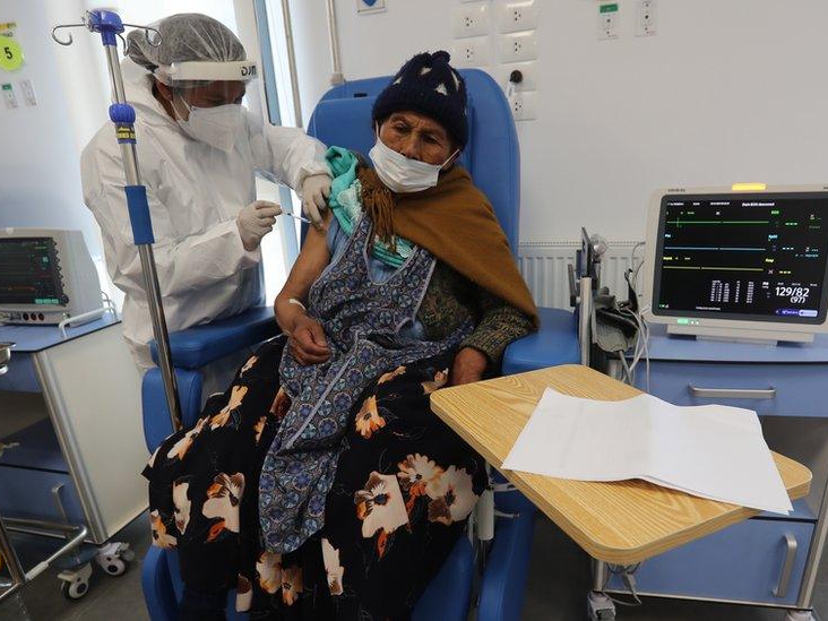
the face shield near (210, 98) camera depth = 48.3 inches
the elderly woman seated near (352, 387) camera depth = 40.2 inches
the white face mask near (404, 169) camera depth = 45.2 inches
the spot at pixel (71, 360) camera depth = 58.0 inches
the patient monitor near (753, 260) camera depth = 45.1 inches
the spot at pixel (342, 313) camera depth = 46.6 inches
